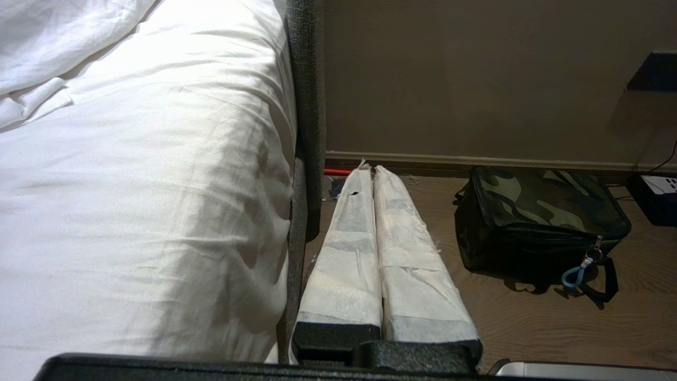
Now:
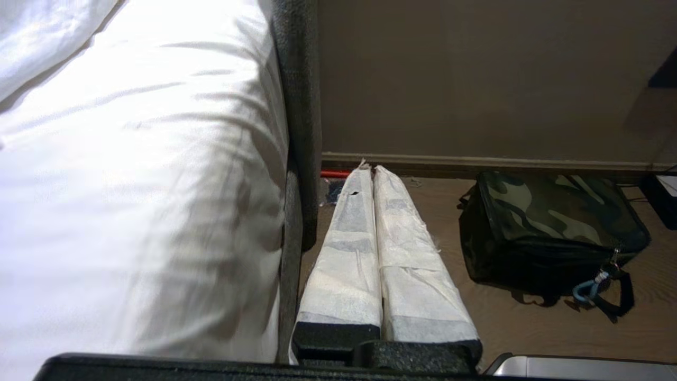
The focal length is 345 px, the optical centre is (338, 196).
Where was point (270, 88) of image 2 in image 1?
[283, 75]
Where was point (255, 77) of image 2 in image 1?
[272, 62]
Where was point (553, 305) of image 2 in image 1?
[543, 293]
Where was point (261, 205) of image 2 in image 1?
[275, 170]
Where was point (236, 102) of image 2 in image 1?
[257, 79]
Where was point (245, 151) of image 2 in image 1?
[264, 119]
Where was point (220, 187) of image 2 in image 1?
[246, 140]
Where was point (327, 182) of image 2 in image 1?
[329, 178]
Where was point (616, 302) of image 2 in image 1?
[603, 290]
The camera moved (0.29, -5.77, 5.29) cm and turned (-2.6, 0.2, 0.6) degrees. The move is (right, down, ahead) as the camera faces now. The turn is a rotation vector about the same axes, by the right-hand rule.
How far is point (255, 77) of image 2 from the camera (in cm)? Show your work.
Same point in image 1: (272, 62)
Lens distortion: small
Corrected for the turn = (272, 62) rotated by (2.6, -0.2, -0.6) degrees = (268, 44)
Parallax in y = 44 - 77 = -33 px
Pixels from centre = 44 - 196 = -152 px
Depth = (focal length * move down - pixels from centre * move ahead) / parallax = (345 * (-5.77) - (-152) * 5.29) / (-33) = (-1990.65 - (-804.08)) / (-33) = -1186.57 / (-33) = 36.0 cm
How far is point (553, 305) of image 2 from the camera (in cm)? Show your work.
Same point in image 1: (543, 293)
Lens distortion: small
Corrected for the turn = (543, 293) rotated by (2.6, -0.2, -0.6) degrees = (540, 274)
Parallax in y = 274 - 305 = -31 px
Pixels from centre = 274 - 196 = 78 px
Depth = (focal length * move down - pixels from centre * move ahead) / parallax = (345 * (-5.77) - 78 * 5.29) / (-31) = (-1990.65 - 412.62) / (-31) = -2403.27 / (-31) = 77.5 cm
